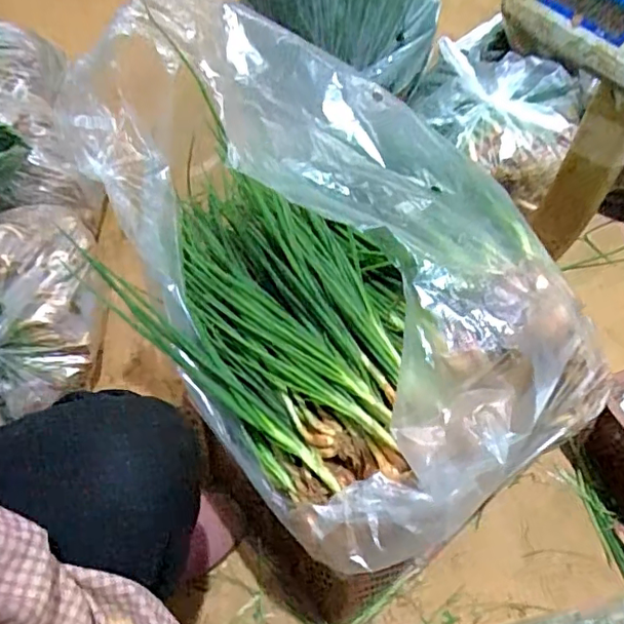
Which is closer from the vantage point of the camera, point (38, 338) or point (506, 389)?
point (506, 389)

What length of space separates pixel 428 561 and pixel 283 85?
55.9 cm

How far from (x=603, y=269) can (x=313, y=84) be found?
2.186 ft

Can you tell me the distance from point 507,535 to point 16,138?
844 millimetres

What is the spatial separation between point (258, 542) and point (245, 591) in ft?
0.191

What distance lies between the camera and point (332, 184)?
0.440 m

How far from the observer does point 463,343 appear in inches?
13.54

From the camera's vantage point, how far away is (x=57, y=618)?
298mm

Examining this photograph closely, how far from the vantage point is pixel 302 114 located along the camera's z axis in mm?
468

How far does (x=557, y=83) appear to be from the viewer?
90.8 cm

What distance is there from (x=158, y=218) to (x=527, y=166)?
585mm

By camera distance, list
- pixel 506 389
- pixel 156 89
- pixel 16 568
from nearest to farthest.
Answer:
pixel 16 568
pixel 506 389
pixel 156 89

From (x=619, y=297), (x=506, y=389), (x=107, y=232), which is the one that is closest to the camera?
(x=506, y=389)

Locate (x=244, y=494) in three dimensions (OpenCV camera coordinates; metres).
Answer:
(-0.082, 0.223, 0.716)

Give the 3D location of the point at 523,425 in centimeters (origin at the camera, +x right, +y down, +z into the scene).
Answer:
(12.8, 6.9, 35.5)

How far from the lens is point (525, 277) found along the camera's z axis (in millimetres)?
398

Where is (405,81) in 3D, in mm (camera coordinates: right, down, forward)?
(159, -388, 1029)

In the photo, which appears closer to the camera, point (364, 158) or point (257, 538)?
point (364, 158)

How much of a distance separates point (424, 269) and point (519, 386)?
0.289ft

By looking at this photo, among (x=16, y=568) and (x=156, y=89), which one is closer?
(x=16, y=568)

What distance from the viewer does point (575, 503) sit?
739 mm

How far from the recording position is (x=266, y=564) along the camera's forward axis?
2.299ft

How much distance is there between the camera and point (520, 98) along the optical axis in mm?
905
